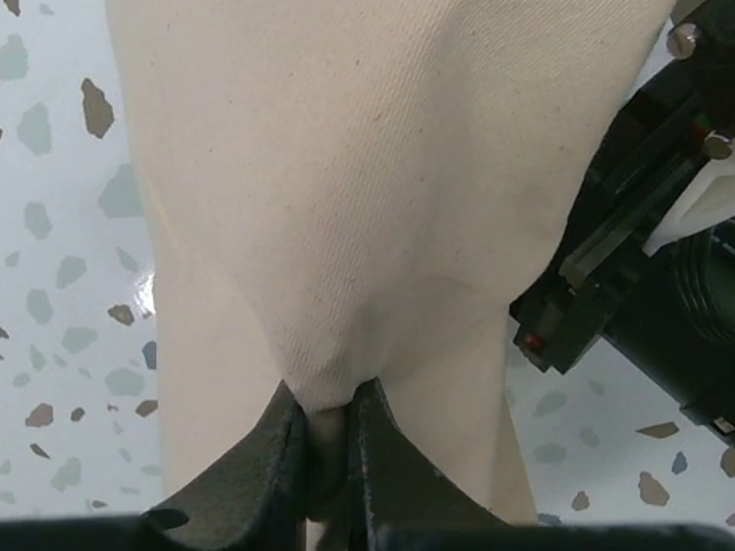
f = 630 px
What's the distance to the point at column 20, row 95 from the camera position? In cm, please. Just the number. 29
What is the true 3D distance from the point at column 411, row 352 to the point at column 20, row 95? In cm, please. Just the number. 25
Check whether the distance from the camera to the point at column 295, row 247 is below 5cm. no
